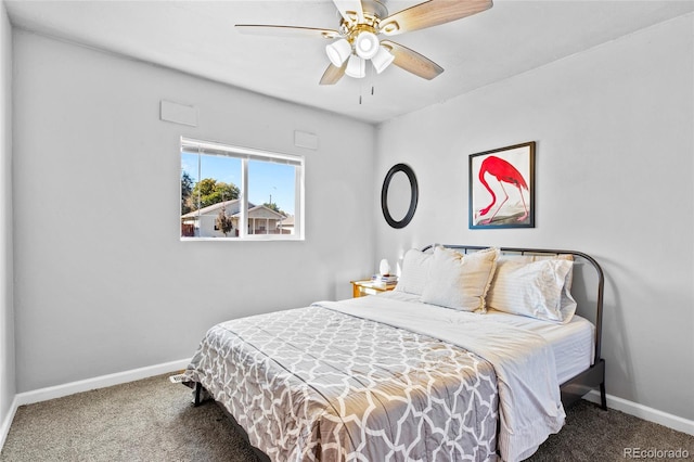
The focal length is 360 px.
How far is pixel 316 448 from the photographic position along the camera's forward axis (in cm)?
128

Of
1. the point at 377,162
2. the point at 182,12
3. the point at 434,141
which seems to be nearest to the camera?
the point at 182,12

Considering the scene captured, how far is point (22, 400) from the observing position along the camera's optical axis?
242 cm

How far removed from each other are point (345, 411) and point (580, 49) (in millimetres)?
2908

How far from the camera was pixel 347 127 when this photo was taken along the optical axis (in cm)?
423

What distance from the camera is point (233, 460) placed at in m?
1.86

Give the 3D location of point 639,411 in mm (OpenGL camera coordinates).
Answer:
(1902, -1175, -2352)

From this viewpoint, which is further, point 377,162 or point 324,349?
point 377,162

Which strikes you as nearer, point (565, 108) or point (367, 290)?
point (565, 108)

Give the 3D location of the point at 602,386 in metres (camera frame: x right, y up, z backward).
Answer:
(1.73, -1.05, -2.45)

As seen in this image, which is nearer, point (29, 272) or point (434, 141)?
point (29, 272)

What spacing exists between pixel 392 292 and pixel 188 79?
2584 mm

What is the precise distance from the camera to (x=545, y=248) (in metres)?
2.84

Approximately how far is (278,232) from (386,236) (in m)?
1.29

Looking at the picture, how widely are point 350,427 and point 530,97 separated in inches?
113

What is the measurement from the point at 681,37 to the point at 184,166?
3.70m

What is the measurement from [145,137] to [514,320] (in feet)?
10.1

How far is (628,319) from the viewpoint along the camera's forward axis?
2.42m

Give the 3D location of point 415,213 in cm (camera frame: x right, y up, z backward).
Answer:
(75, 19, -393)

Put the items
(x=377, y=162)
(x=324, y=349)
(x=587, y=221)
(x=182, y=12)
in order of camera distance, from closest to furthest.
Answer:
(x=324, y=349) → (x=182, y=12) → (x=587, y=221) → (x=377, y=162)

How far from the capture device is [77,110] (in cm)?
263

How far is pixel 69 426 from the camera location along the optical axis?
2.18 meters

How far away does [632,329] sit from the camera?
240cm
